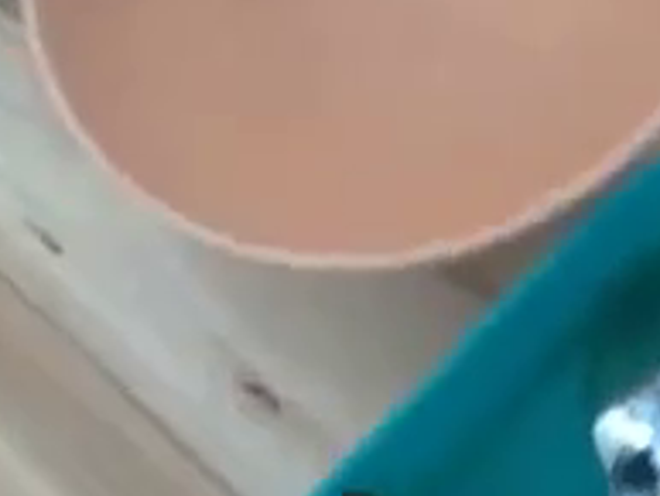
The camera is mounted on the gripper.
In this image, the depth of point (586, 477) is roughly 25.3 centimeters.
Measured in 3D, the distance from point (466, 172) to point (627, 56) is 4.0 centimeters.
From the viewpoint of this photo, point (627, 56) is 23.3 centimeters away.
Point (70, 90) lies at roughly 23.0 centimeters from the camera.
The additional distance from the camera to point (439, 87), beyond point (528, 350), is 3.6 centimeters.
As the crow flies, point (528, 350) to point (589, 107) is 5.3 centimeters.
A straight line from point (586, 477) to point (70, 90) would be 14.2 centimeters long.
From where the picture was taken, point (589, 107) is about 23.8 centimeters away.
